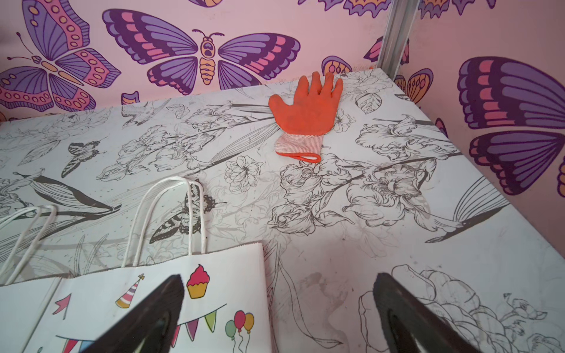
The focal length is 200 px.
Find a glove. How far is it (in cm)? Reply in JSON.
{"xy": [305, 119], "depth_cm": 32.6}
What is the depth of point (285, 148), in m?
0.286
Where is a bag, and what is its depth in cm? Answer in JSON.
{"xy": [224, 302], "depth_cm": 17.7}
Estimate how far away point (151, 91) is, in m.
0.467
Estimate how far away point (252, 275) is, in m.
0.185
